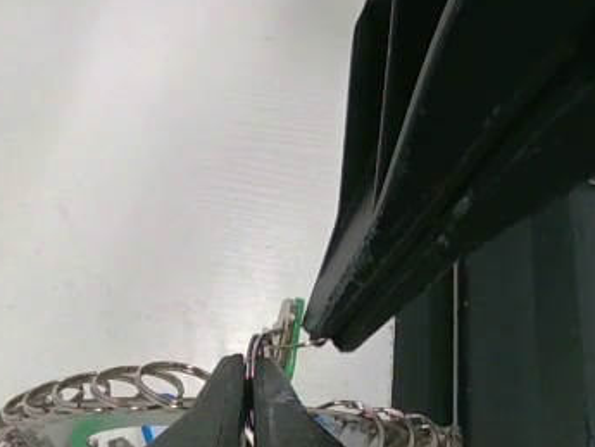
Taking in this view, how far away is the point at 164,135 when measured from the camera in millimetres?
401

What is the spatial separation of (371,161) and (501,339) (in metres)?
0.23

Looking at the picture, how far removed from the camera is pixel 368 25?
15.9 cm

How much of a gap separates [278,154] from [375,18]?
0.25 m

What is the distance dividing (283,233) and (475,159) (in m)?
0.26

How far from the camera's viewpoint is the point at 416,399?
33.9 centimetres

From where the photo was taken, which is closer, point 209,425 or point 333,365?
point 209,425

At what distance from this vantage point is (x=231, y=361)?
140mm

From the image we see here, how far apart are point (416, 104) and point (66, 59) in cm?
35.6

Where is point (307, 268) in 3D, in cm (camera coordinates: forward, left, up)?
(36.8, -0.5, -2.5)

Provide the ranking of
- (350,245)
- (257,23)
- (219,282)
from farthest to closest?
1. (257,23)
2. (219,282)
3. (350,245)

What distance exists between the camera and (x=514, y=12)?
0.336 feet

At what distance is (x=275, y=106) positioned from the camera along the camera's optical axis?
423mm

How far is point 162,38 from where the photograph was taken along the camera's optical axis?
0.44 meters

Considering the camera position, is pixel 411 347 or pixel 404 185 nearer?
pixel 404 185

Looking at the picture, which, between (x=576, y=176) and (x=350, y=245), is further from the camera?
(x=350, y=245)

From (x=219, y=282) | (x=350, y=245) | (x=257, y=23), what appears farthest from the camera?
(x=257, y=23)

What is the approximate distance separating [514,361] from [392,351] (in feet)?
0.21

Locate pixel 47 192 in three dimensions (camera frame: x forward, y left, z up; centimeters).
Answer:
(37.2, 13.9, 1.7)

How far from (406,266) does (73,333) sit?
241 mm

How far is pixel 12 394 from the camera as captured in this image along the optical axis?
1.021ft

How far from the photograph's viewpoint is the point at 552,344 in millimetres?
357

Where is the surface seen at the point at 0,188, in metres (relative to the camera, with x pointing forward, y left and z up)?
(0.370, 0.165, 0.019)
